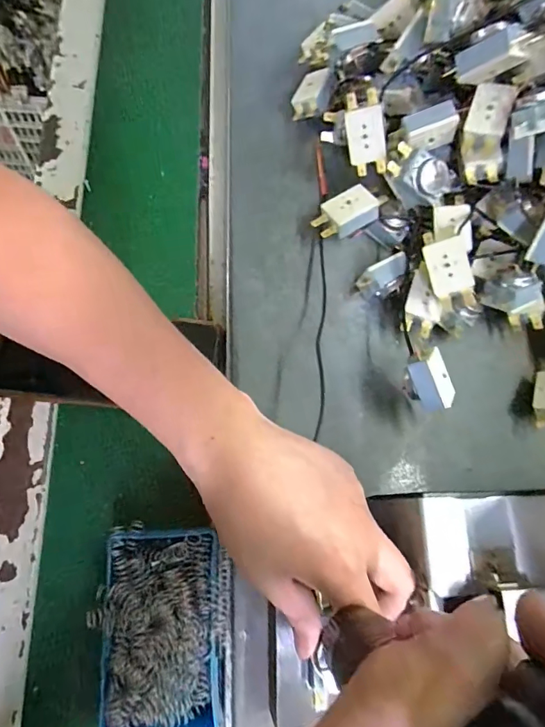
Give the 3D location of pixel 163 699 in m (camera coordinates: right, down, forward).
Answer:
(-0.066, 0.202, 0.265)

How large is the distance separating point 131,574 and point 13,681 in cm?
9.8

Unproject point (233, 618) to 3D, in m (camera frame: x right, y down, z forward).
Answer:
(-0.024, 0.161, 0.278)

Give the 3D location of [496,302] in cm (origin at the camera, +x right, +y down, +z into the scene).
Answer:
(16.9, -4.6, 33.3)

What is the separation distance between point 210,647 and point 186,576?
0.044 m

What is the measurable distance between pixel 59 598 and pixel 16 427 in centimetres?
12.2

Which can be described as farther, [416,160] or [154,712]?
[416,160]

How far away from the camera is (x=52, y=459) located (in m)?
0.320

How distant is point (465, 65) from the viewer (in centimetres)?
30.4

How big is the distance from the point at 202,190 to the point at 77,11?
218mm

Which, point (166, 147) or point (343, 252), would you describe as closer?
point (343, 252)

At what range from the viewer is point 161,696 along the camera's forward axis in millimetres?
264

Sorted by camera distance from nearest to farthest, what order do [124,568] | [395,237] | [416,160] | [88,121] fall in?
[124,568] < [416,160] < [395,237] < [88,121]

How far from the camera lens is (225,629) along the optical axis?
27.6cm

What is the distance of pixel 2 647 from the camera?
0.282 meters

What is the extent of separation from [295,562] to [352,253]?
25.7cm

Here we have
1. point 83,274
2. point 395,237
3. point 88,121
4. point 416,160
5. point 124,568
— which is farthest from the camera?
point 88,121

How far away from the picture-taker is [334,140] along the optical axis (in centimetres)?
40.1

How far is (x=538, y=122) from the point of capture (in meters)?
0.298

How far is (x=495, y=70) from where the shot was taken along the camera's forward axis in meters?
0.306

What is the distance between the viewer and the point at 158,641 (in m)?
0.270

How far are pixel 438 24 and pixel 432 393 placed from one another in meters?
0.254
